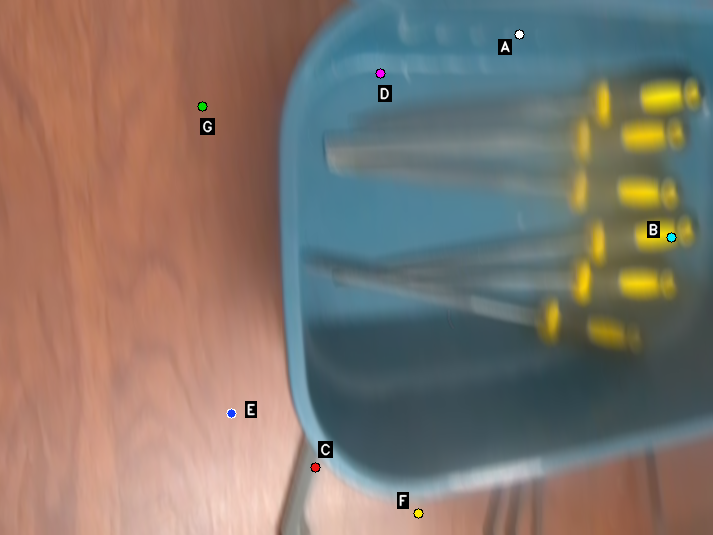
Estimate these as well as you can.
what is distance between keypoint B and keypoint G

About 226 millimeters.

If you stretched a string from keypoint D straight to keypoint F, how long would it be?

About 190 millimeters.

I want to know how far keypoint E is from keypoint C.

About 43 millimeters.

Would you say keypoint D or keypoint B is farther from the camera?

Keypoint B.

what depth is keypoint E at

About 284 millimeters.

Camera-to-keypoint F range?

About 318 millimeters.

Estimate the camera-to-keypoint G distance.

About 260 millimeters.

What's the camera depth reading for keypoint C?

About 294 millimeters.

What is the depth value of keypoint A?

About 268 millimeters.

